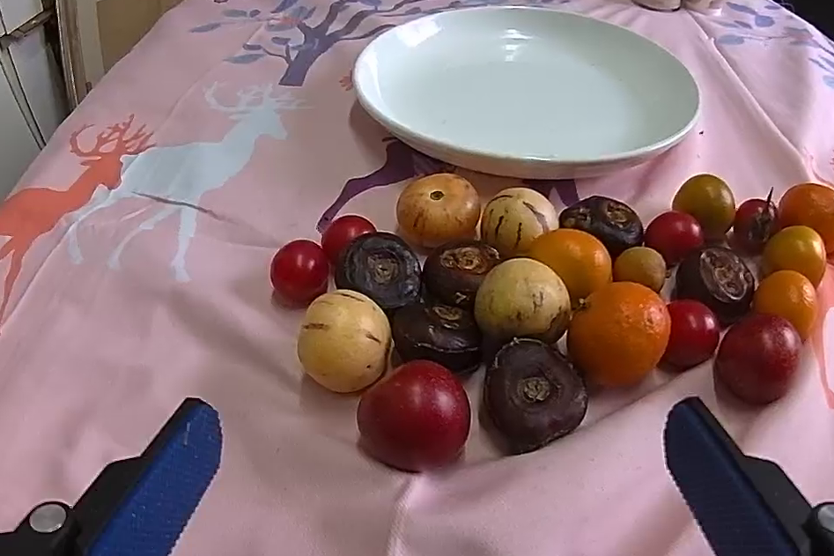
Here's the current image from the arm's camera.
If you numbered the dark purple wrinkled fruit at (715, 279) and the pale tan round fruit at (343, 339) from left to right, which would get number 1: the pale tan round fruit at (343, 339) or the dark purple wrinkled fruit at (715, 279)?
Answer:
the pale tan round fruit
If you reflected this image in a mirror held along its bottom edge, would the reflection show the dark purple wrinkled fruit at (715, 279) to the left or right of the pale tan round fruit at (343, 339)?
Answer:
right
